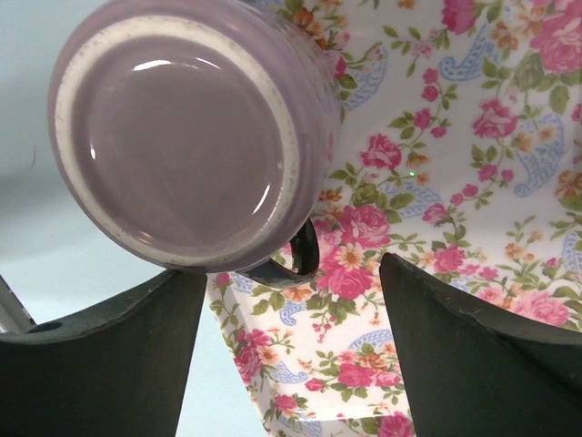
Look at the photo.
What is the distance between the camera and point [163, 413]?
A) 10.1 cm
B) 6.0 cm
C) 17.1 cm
A
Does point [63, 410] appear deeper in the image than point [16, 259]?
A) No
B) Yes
A
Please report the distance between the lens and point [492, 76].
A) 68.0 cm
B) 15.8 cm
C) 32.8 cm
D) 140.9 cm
B
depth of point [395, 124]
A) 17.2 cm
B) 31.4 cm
A
